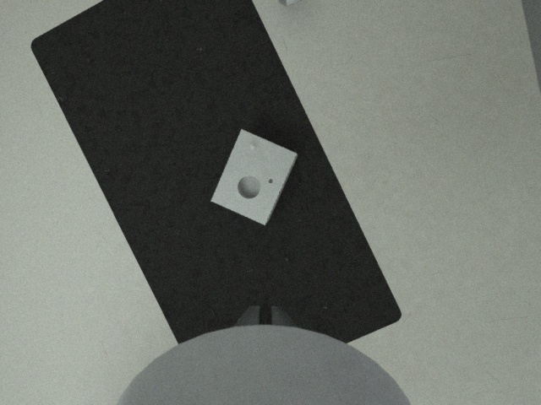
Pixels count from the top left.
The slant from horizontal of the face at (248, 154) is 0 deg.
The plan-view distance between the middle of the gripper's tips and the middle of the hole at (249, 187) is 5.5 cm.
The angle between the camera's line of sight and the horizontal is 84 deg.
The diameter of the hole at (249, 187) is 2.2 cm.
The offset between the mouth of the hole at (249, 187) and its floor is 1.6 cm.
